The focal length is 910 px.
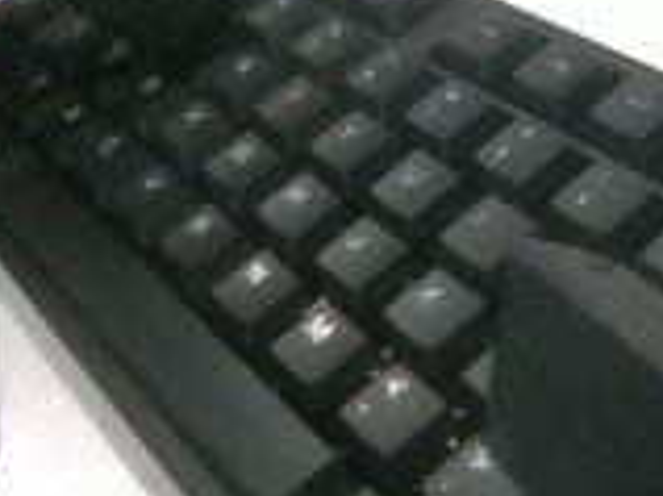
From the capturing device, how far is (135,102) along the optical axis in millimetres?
220

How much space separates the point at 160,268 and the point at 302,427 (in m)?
0.053

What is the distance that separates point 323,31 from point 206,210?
58mm

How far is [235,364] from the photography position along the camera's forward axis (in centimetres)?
16.9

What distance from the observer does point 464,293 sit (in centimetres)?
17.0

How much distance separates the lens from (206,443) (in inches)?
6.34

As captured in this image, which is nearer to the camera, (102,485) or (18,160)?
(102,485)

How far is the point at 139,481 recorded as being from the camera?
177mm

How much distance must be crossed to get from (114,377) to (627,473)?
0.383 ft

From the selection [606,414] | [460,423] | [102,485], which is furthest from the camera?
[102,485]

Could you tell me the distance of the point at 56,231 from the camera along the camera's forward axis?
0.653 ft

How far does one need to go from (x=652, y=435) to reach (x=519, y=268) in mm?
24

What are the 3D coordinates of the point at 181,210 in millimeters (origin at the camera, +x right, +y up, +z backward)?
(-33, 8, -195)

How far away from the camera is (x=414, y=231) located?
0.182m

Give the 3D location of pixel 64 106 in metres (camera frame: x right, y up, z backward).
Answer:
(-0.068, 0.036, -0.225)

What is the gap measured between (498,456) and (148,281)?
10.0 centimetres

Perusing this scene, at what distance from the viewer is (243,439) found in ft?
0.524

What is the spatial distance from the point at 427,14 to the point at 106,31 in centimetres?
8.4

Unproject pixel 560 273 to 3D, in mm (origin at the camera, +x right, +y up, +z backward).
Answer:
(21, -2, -93)

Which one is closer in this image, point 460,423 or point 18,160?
point 460,423

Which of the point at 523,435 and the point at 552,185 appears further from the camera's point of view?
the point at 552,185

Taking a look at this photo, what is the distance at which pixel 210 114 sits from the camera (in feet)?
0.692

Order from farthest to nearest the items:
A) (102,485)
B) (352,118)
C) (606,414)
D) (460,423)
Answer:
(352,118)
(102,485)
(460,423)
(606,414)
